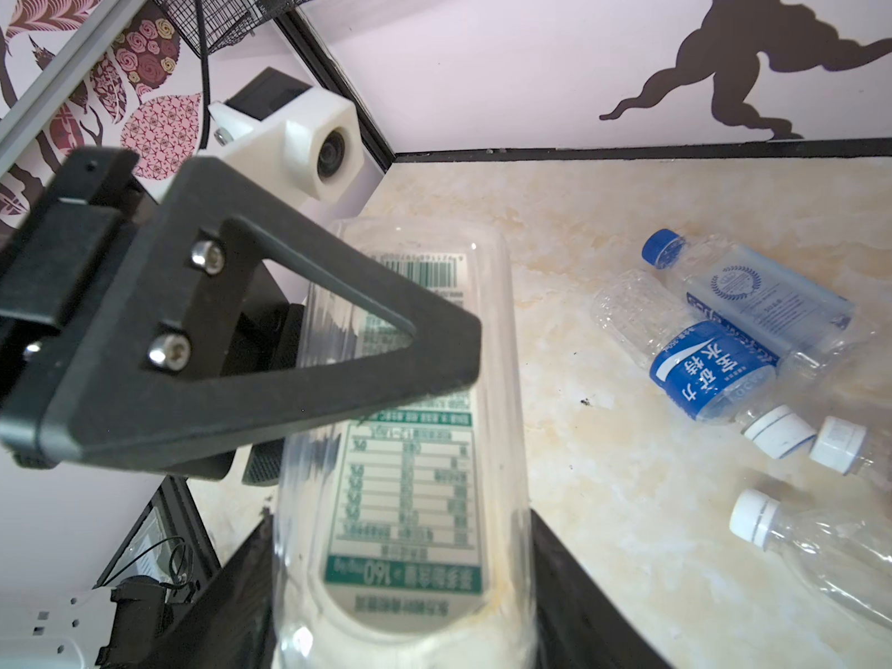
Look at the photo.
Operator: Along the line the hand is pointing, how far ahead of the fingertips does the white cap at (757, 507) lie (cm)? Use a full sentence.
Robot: The approach-axis offset between the TCP and the white cap at (757, 507) is 10.3 cm.
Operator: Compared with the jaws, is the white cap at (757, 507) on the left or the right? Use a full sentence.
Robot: To line up with the white cap at (757, 507), the gripper must shift right.
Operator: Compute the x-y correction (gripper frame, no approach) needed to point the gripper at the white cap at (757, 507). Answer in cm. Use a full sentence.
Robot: In gripper coordinates, pointing the fingers straight at the white cap at (757, 507) calls for a shift of 23.8 cm to the right and 12.7 cm down.
